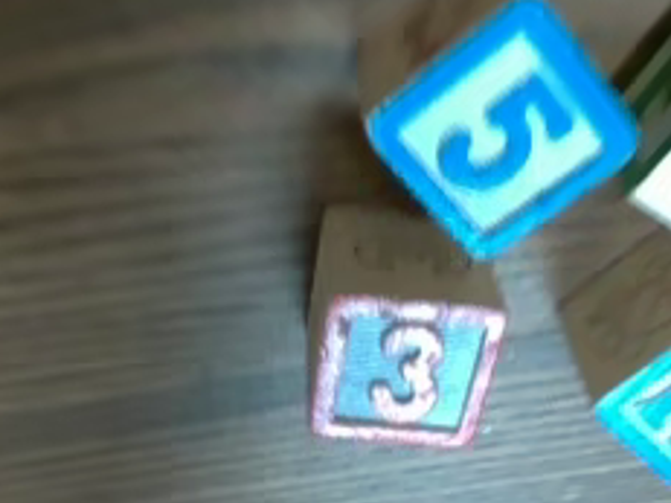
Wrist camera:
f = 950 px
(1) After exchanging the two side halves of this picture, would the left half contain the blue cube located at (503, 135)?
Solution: yes
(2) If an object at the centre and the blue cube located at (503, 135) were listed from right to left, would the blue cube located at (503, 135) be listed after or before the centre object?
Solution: before
